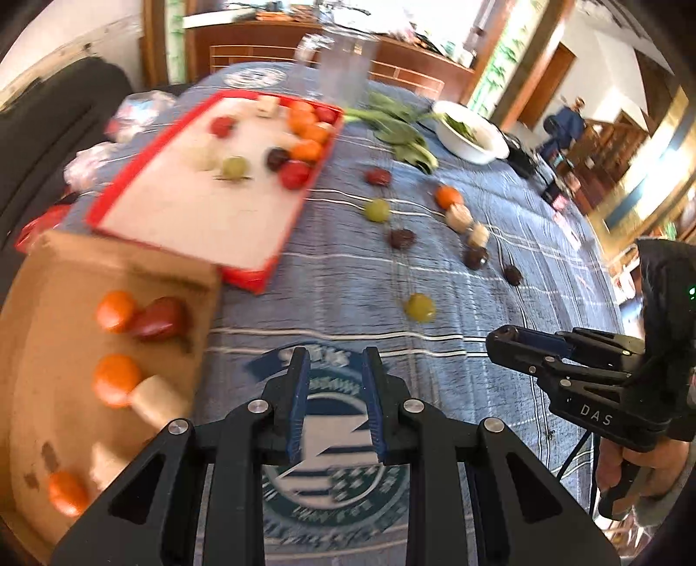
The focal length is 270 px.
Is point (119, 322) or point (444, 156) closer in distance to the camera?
point (119, 322)

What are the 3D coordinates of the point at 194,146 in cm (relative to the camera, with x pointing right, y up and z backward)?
(-17.5, 17.4, -26.9)

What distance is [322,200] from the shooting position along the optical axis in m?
0.26

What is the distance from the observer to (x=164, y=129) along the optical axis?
0.28 metres

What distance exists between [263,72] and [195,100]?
179mm

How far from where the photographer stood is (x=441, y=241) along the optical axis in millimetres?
267

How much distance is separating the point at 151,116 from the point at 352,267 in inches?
34.66

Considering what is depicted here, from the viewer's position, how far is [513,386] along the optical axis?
0.20 metres

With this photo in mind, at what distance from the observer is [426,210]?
28.6 cm

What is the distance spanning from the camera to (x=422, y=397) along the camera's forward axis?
0.603ft

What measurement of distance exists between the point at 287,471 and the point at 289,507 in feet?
0.09

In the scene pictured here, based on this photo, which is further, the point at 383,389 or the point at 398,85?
the point at 398,85

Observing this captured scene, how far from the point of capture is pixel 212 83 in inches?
14.39

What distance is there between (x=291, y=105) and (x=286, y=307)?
0.29m

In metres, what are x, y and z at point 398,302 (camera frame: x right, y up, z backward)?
(0.054, -0.014, -0.222)

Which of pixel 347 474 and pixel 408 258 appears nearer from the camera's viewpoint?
pixel 347 474

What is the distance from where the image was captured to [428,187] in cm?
30.7

